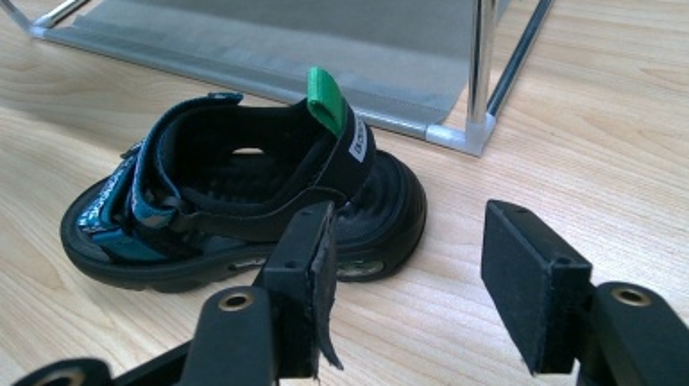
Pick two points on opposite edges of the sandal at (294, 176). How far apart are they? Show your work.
Physical size ≈ 17.5 cm
Endpoints: (90, 188), (410, 170)
Size in pixels = sqrt((410 - 90)^2 + (188 - 170)^2) = 321 px
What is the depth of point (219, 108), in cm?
17.2
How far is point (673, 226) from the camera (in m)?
0.192
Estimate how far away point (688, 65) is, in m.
0.248
